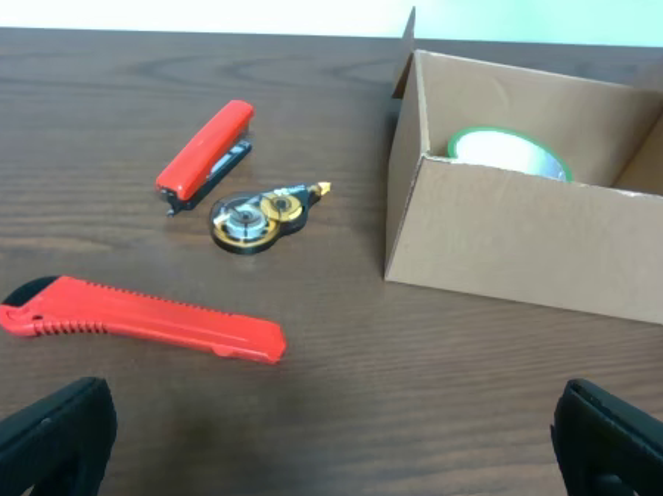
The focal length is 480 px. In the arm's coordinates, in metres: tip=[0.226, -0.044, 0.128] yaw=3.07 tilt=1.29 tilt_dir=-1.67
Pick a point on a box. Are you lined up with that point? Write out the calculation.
Box: pixel (613, 243)
Spot straight below the gripper: below the image
Offset right in the image: about 0.165 m
Offset up in the image: about 0.144 m
Image right, in the arm's axes = (cos(yaw), sin(yaw)) = (cos(3.07), sin(3.07)) = (-0.997, 0.072)
Image up, in the arm's axes = (-sin(yaw), cos(yaw)) = (-0.072, -0.997)
Move = offset right * image right + offset up * image up = 0.165 * (-0.997, 0.072) + 0.144 * (-0.072, -0.997) = (-0.175, -0.132) m
Target = tip + move = (0.226, -0.044) + (-0.175, -0.132) = (0.051, -0.176) m
Distance to move = sqrt((-0.175)^2 + (-0.132)^2) = 0.219 m
Lined up (within 0.02 m)? 0.219 >= 0.02, so no
